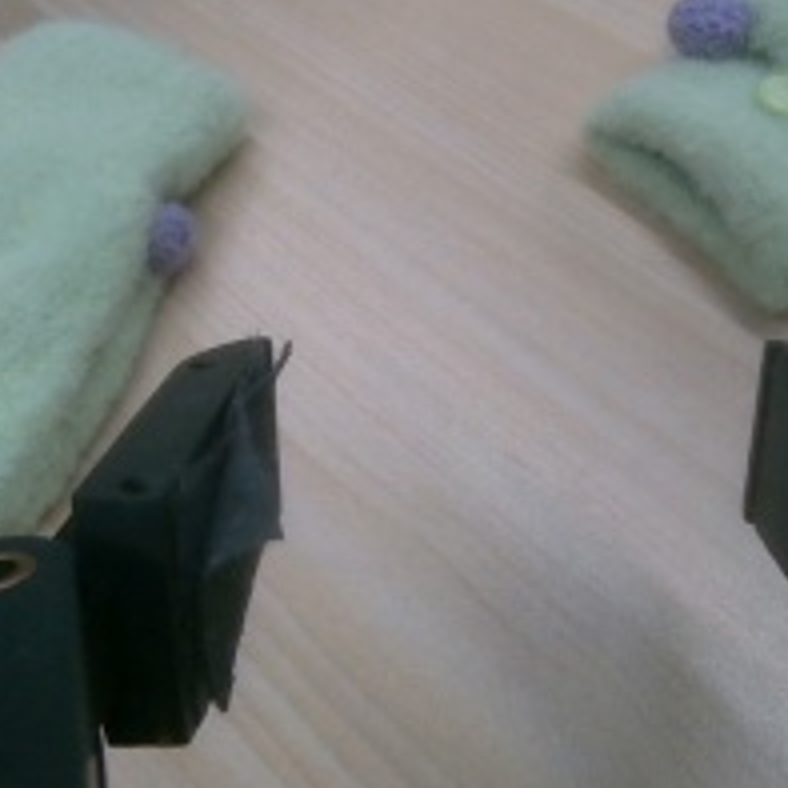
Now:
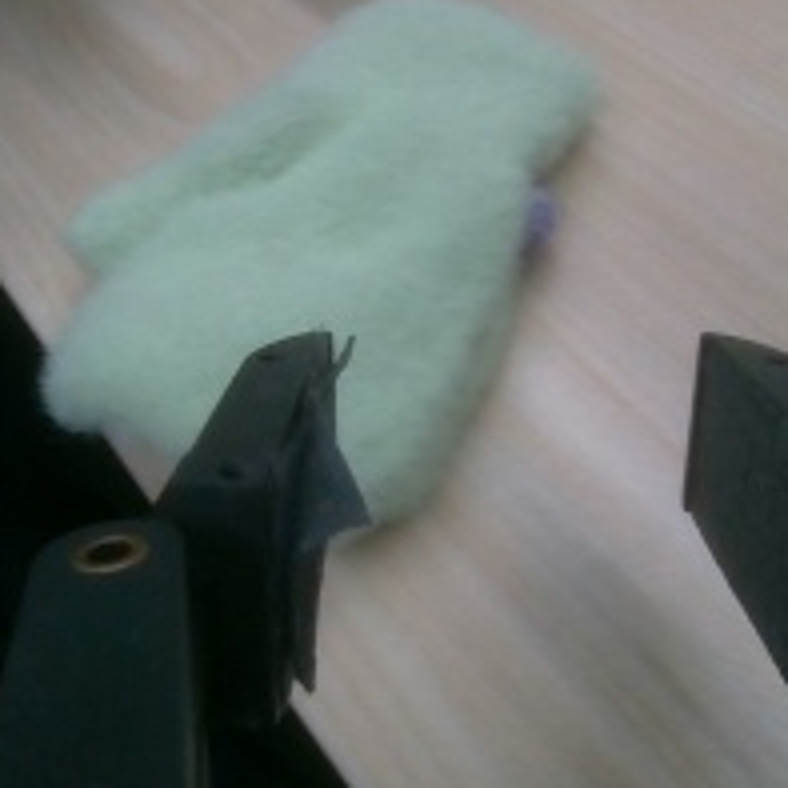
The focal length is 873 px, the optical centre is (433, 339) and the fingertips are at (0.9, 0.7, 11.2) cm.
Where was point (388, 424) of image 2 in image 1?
out of view
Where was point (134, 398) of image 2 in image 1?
out of view
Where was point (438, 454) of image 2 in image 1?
[37, 468]
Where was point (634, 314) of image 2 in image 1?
[272, 319]
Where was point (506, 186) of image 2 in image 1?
[125, 203]
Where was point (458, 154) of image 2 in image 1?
[83, 174]
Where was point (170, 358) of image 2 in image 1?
out of view
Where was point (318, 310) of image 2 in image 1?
out of view
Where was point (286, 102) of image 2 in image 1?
out of view
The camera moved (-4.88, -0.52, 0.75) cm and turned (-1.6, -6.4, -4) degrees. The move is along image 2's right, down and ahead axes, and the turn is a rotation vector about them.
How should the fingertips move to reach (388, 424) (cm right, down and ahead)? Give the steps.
In image 1: out of view, so can't triangulate
Depth by eye ≈ 13.6 cm
Right of the camera = (x − centre x) × depth ÷ focal length = (388 − 433) × 13.6 ÷ 873 = -0.7 cm
Down from the camera = (y − centre y) × depth ÷ focal length = (424 − 339) × 13.6 ÷ 873 = 1.3 cm
From the fingertips = (right, down, depth) − fingertips = (-0.7, 1.3, 13.6) − (0.9, 0.7, 11.2) = (-1.6, 0.6, 2.4) cm
Is that point where the fingertips would close? no
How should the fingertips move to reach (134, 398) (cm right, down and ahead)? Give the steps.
In image 1: out of view, so can't triangulate
Depth by eye ≈ 13.6 cm
Right of the camera = (x − centre x) × depth ÷ focal length = (134 − 433) × 13.6 ÷ 873 = -4.7 cm
Down from the camera = (y − centre y) × depth ÷ focal length = (398 − 339) × 13.6 ÷ 873 = 0.9 cm
From the fingertips = (right, down, depth) − fingertips = (-4.7, 0.9, 13.6) − (0.9, 0.7, 11.2) = (-5.6, 0.2, 2.4) cm
Is that point where the fingertips would close? no
